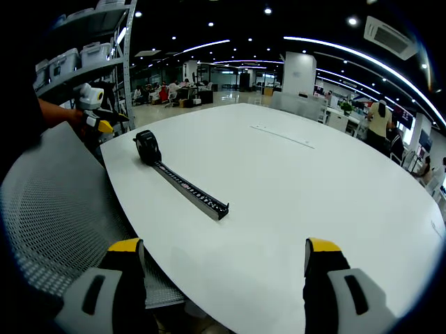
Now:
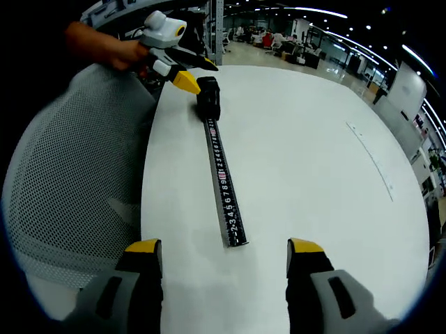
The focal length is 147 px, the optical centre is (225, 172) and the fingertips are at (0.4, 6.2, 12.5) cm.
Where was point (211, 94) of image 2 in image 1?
[152, 141]
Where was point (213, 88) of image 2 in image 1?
[151, 137]
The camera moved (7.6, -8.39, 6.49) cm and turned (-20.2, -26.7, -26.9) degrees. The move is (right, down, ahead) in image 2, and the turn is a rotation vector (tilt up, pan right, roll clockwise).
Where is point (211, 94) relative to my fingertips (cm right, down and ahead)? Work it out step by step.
Match in image 1: (152, 141)
Lens distortion: too large to triangulate
Depth ≈ 25.8 cm
Right of the camera ≈ -2.7 cm
Down from the camera ≈ -15.1 cm
From the fingertips = (right, down, depth) - fingertips = (-2.7, -15.1, 25.8) - (0.4, 6.2, 12.5) = (-3.1, -21.3, 13.3) cm
If I closed now, would that point be between the fingertips? no
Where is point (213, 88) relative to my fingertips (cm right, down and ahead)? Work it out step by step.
Match in image 1: (151, 137)
Lens distortion: too large to triangulate
Depth ≈ 25.4 cm
Right of the camera ≈ -2.3 cm
Down from the camera ≈ -16.4 cm
From the fingertips = (right, down, depth) - fingertips = (-2.3, -16.4, 25.4) - (0.4, 6.2, 12.5) = (-2.7, -22.6, 12.9) cm
If I closed now, would that point be between the fingertips? no
